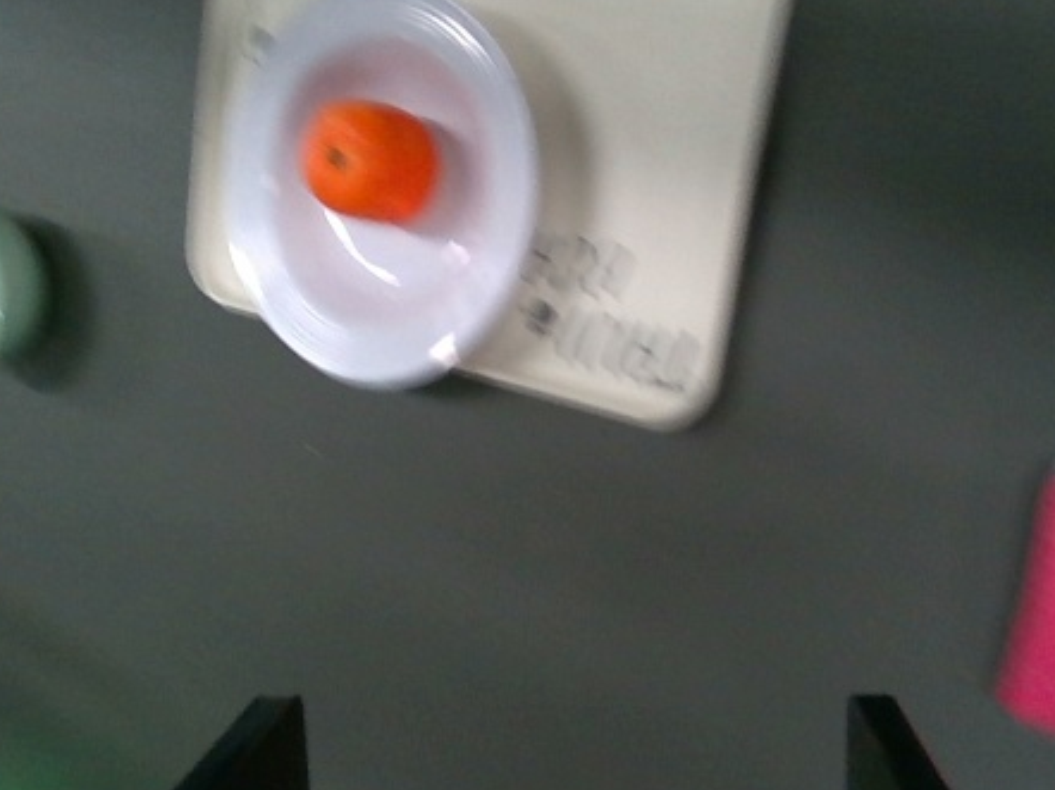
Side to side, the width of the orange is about 0.069 m.
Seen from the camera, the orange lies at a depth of 0.476 m.
